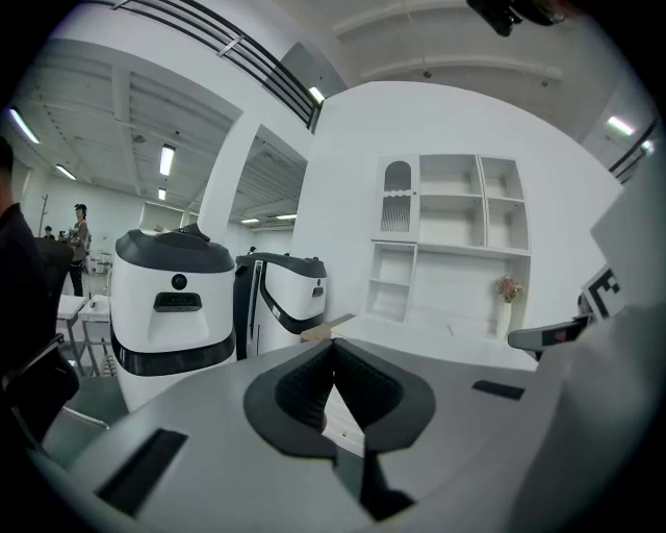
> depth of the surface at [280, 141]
about 59.6in
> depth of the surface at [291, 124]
about 61.1in
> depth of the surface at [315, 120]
about 79.1in
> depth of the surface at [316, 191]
about 67.0in
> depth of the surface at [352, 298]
about 51.9in
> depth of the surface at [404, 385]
about 2.1in
